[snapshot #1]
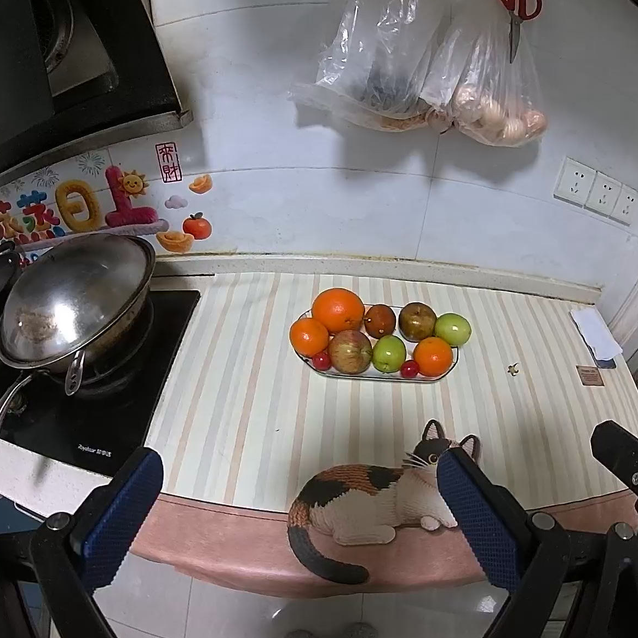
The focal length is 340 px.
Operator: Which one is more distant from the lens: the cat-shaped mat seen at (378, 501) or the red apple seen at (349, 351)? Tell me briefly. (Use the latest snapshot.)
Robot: The red apple is further.
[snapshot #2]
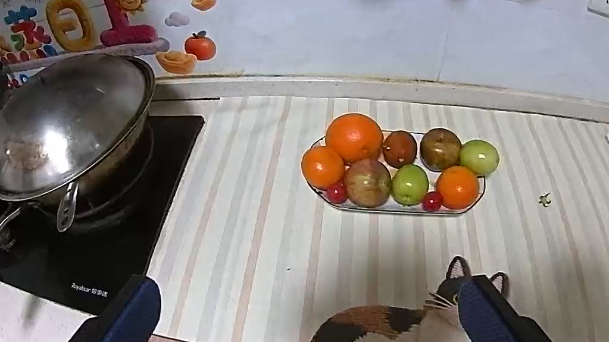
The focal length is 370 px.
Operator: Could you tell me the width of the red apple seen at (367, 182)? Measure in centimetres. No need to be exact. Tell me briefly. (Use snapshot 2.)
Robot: Somewhere near 6 centimetres.
